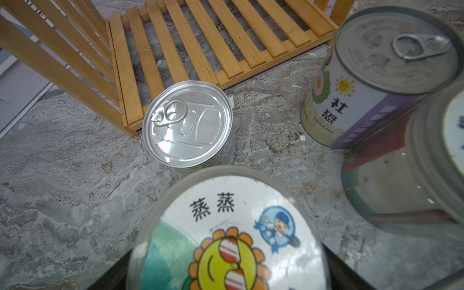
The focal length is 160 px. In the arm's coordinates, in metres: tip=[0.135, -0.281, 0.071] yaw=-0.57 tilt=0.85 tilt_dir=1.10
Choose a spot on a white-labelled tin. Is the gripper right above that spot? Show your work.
White-labelled tin: at (376, 76)
Spot straight below the gripper: (228, 240)
Gap right in the image ≈ 0.095 m
Gap up in the image ≈ 0.088 m
Image right, in the arm's axes = (cos(yaw), sin(yaw)) = (cos(-0.57), sin(-0.57)) = (0.842, -0.540)
Image up, in the arm's axes = (-sin(yaw), cos(yaw)) = (0.540, 0.842)
Move = gap right * image right + gap up * image up = 0.095 * (0.842, -0.540) + 0.088 * (0.540, 0.842) = (0.128, 0.023) m
Goal = tip + move = (0.135, -0.281) + (0.128, 0.023) = (0.263, -0.258) m
Length of the move = sqrt(0.128^2 + 0.023^2) = 0.130 m
Lined up (within 0.02 m)? 0.130 >= 0.02, so no
